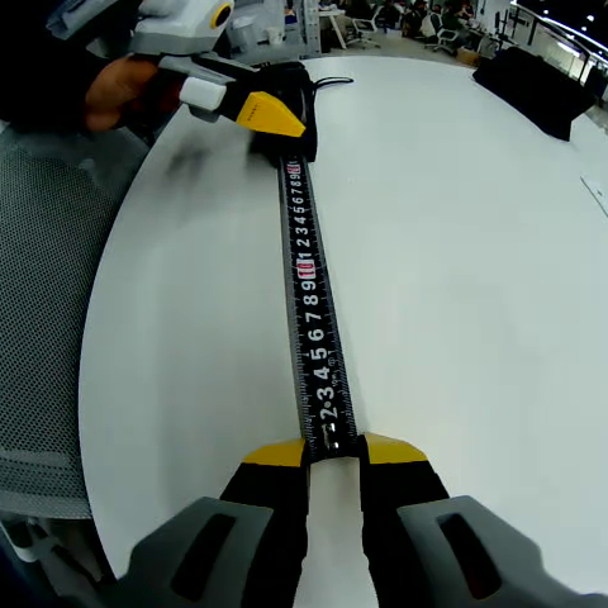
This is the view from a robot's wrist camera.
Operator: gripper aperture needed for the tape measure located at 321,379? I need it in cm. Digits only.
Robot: 2.2
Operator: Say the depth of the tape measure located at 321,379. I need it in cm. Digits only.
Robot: 12.4
